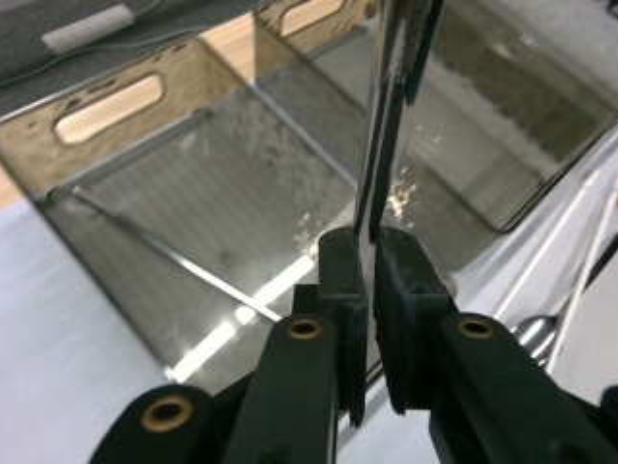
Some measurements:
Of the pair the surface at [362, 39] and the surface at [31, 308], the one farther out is the surface at [362, 39].
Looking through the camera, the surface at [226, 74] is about 31.1 centimeters away.
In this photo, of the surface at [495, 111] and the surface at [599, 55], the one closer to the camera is the surface at [495, 111].
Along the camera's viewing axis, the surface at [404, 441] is 27.5 centimeters out.
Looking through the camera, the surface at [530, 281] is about 34.0 centimeters away.
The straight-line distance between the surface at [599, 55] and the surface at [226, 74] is 41.8 centimeters.
